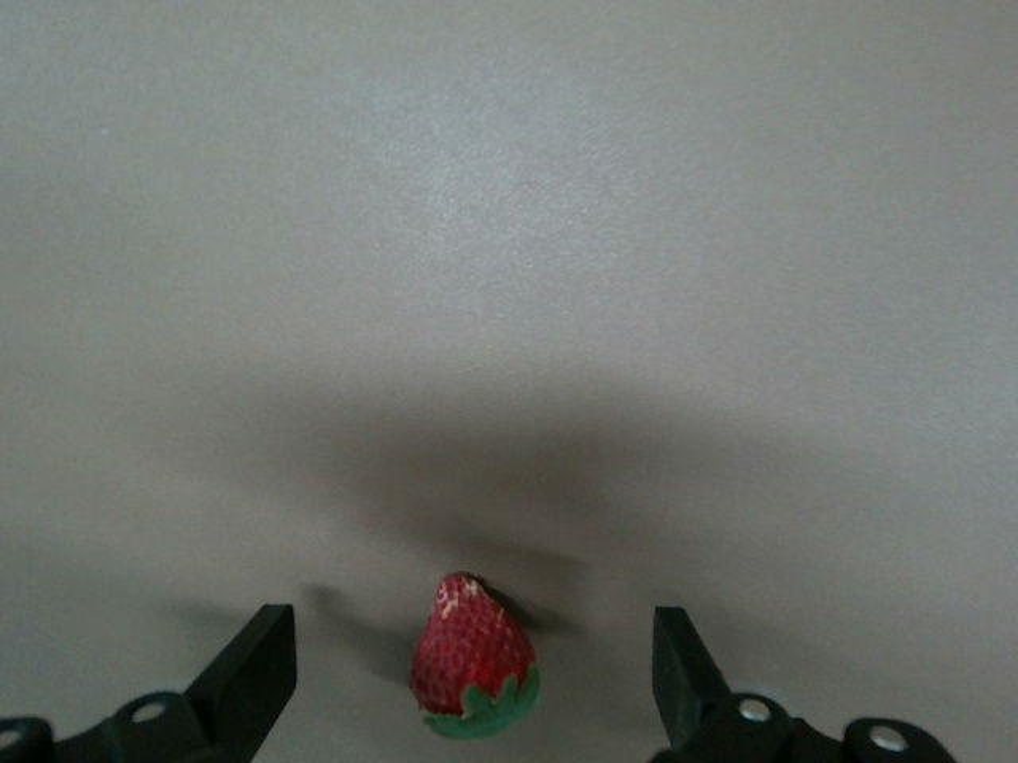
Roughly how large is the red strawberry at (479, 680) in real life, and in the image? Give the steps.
Actual span ≈ 3.1 cm
Endpoints: (427, 623), (515, 719)
Apparent span = √((515 − 427)² + (719 − 623)²) = 130 px
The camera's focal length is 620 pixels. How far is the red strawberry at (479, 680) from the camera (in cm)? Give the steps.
Depth = focal length × actual span / apparent span = 620 × 3.1 / 130 = 14.8 cm
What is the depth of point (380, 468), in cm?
15.8
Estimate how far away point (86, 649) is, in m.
0.166
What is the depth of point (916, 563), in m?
0.158
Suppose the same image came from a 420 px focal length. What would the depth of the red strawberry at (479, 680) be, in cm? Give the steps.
Depth = focal length × actual span / apparent span = 420 × 3.1 / 130 = 10.0 cm
